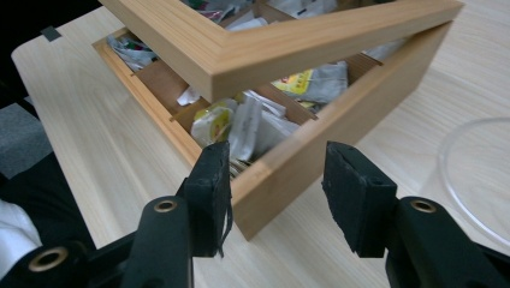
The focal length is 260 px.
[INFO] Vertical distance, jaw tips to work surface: 11.3 cm
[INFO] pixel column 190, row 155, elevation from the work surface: 7.4 cm
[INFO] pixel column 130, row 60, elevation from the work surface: 7.2 cm
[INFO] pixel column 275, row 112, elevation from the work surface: 6.4 cm
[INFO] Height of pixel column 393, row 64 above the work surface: 7.5 cm
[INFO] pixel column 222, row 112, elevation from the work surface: 6.7 cm
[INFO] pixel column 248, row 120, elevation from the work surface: 8.2 cm
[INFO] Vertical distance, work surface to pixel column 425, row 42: 7.4 cm
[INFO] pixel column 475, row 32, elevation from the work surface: 0.0 cm
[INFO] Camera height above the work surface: 21.0 cm
